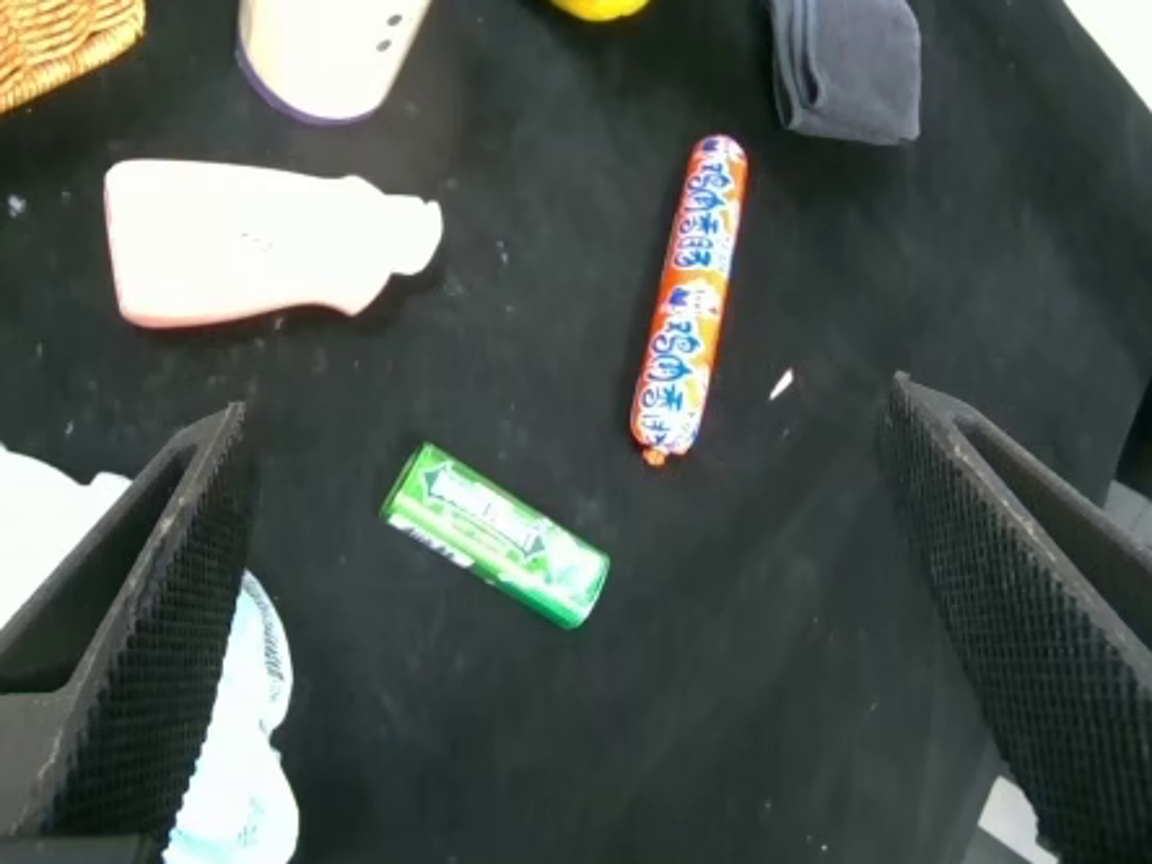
Input: Could you tell me how long the green gum pack is in the real world?
A: 15.8cm
B: 8.2cm
Output: B
Input: What's the orange sausage's width?
A: 0.7cm
B: 1.4cm
C: 2.9cm
Output: C
Input: What's the minimum gripper opening that fits around the green gum pack?
A: 1.7cm
B: 2.8cm
C: 4.7cm
Output: B
Input: In terms of distance to the camera, which is greater: the orange sausage or the green gum pack?
A: the orange sausage
B: the green gum pack
Output: A
